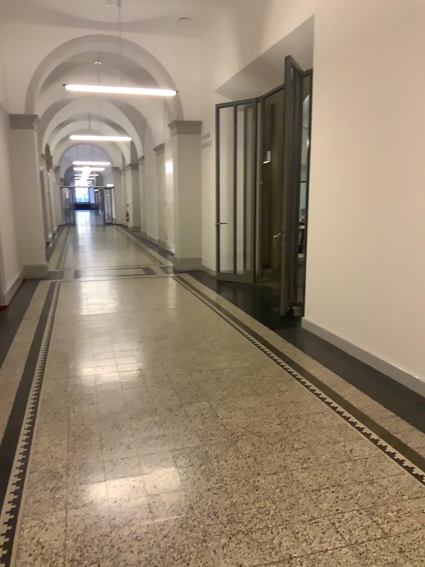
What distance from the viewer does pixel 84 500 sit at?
237 cm

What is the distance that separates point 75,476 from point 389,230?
117 inches

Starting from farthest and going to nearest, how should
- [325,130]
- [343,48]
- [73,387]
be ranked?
[325,130] > [343,48] > [73,387]

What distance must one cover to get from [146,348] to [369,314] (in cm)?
216

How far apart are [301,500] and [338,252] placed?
9.36ft

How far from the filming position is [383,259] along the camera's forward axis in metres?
3.99

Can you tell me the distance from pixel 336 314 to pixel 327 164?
1547 mm

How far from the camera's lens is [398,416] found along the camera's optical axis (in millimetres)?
3240

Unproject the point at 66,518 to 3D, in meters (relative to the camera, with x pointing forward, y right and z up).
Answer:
(2.24, -0.69, -1.14)

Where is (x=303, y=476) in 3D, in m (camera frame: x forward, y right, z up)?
(2.58, 0.50, -1.09)

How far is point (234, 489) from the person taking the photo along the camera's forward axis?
2469 mm

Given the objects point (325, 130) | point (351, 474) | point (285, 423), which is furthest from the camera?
point (325, 130)

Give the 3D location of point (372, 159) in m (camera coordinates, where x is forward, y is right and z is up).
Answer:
(4.08, 1.39, 1.02)

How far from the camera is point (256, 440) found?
2955 mm

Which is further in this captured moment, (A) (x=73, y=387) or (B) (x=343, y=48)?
(B) (x=343, y=48)

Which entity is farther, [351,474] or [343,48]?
[343,48]

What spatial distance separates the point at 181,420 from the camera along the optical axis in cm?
322

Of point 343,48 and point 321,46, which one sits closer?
point 343,48

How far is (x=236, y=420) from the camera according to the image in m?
3.21

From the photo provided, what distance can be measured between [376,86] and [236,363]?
2.68 meters

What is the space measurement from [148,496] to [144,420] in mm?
836

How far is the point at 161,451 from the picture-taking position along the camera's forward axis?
284cm

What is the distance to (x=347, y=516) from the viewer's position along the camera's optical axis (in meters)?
2.25
